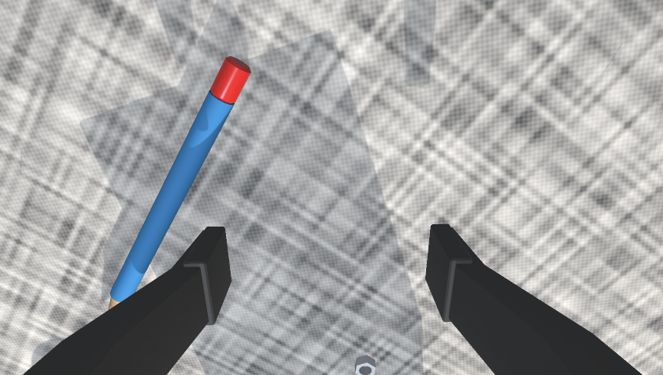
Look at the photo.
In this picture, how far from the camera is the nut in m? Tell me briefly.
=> Roughly 0.185 m from the viewpoint.
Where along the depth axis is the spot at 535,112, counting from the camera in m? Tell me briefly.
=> Roughly 0.138 m from the viewpoint.
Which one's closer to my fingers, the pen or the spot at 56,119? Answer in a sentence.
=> The pen sits closer.
